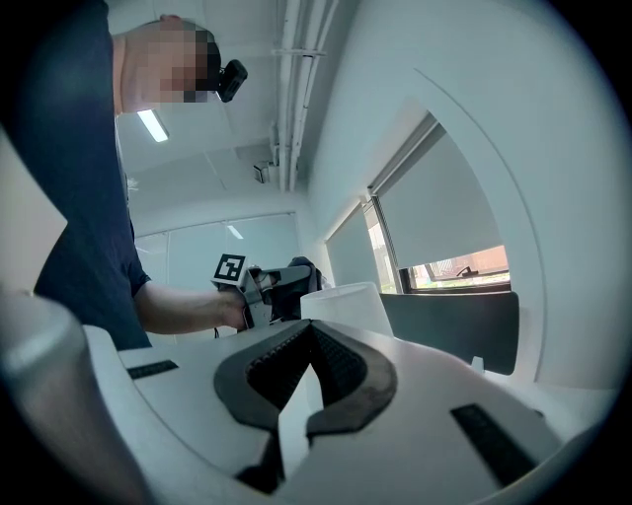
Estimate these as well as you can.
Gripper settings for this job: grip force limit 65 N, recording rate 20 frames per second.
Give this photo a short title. Gripper's View of a White Room
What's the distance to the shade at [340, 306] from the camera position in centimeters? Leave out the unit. 16.5
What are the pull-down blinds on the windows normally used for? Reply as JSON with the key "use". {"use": "blocking sunlight and giving privacy"}
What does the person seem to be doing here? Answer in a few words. Handling objects with hand-held grippers
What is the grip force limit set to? 65 N
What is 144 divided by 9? 16
